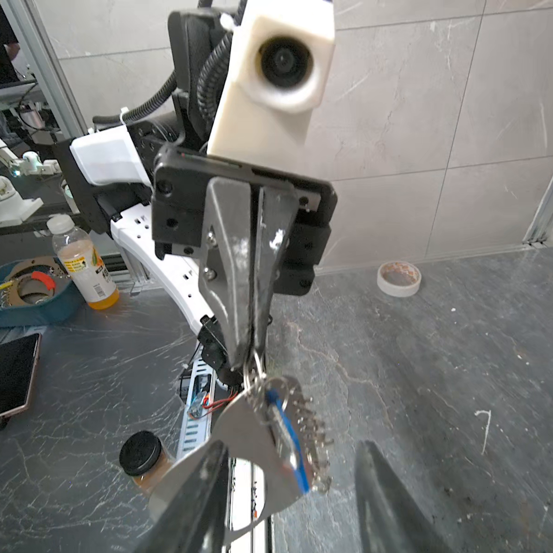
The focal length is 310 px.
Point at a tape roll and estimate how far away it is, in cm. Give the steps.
Position in the image: (399, 277)
Opposite edges: (377, 277), (420, 280)
Size in pixels = √((420 - 377)² + (280 - 277)²) = 43 px
Physical size ≈ 9.5 cm
Distance = focal length · physical size / size in pixels = 310 · 9.5 / 43 = 68.5 cm
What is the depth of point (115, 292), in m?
0.700
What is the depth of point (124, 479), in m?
0.432
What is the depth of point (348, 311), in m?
0.639
